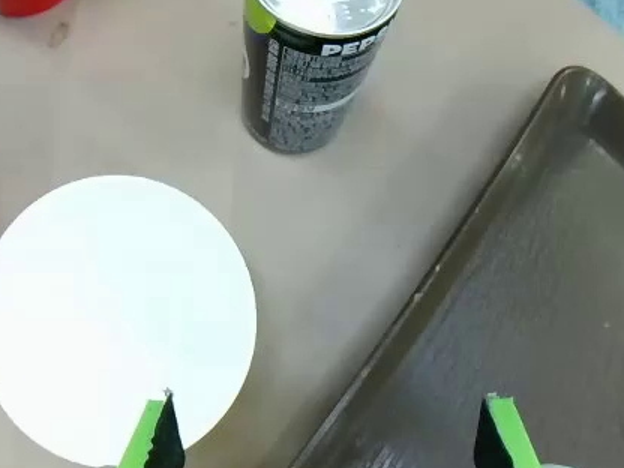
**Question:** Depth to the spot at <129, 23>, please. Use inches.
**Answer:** 10.7 in

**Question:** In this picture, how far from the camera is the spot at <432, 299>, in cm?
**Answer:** 24.8 cm

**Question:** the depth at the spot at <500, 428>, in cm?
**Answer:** 11.1 cm

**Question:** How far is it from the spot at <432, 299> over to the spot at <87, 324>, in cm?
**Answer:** 15.1 cm

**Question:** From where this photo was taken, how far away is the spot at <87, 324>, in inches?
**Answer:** 7.5 in

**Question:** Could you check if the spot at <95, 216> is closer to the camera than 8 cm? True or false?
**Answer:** False

